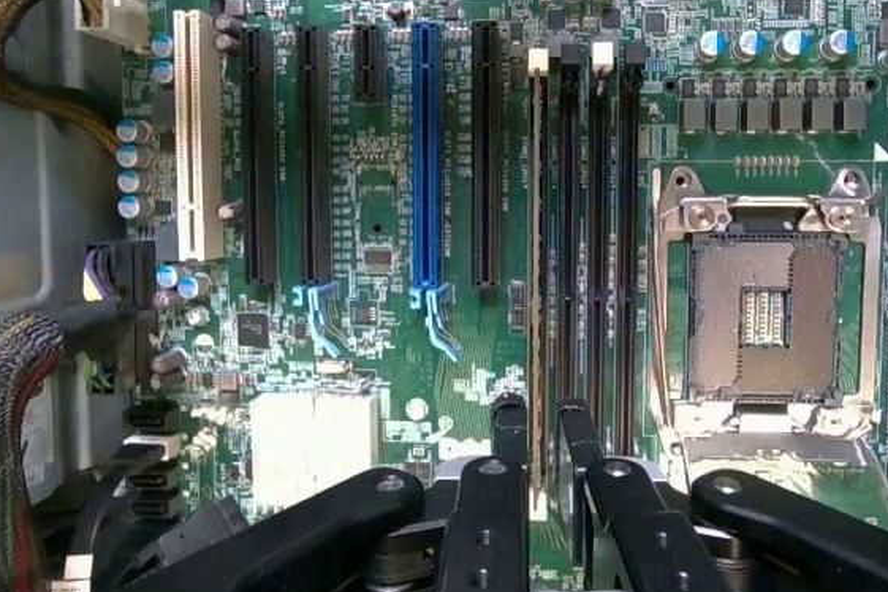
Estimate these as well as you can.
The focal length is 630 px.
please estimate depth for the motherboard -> Around 224 millimeters
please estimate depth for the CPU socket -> Around 213 millimeters
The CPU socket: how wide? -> Around 77 millimeters
